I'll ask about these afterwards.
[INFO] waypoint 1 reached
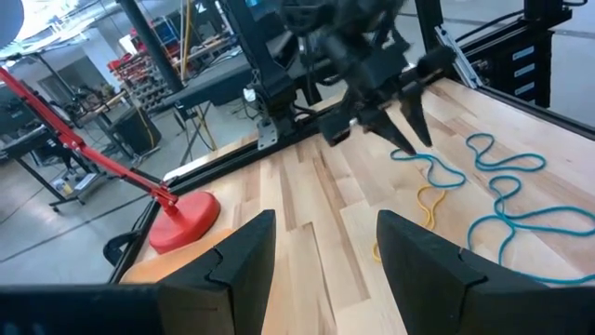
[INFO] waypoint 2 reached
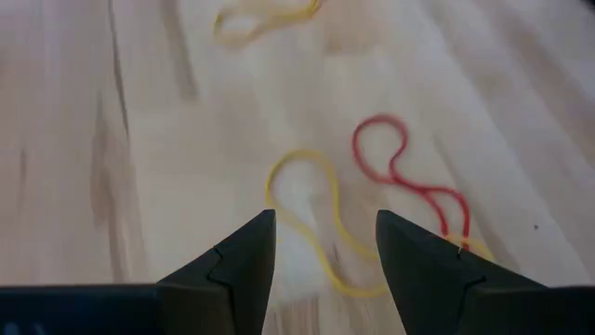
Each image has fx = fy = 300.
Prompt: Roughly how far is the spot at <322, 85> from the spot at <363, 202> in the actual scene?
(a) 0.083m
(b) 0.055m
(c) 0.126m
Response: (a) 0.083m

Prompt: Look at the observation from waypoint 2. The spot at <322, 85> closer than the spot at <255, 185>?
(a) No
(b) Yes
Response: (a) No

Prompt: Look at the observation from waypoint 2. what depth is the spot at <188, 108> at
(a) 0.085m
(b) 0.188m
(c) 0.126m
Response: (b) 0.188m

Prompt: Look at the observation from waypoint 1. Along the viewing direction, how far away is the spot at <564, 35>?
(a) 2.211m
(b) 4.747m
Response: (a) 2.211m

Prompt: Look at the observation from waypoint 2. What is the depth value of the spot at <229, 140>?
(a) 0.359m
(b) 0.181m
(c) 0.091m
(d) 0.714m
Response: (b) 0.181m

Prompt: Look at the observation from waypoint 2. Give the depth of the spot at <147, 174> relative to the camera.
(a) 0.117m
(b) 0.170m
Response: (b) 0.170m

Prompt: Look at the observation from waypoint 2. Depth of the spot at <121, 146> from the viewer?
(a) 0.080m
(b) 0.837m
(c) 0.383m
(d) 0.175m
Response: (d) 0.175m

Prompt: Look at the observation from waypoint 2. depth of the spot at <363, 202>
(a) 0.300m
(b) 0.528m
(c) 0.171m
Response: (c) 0.171m

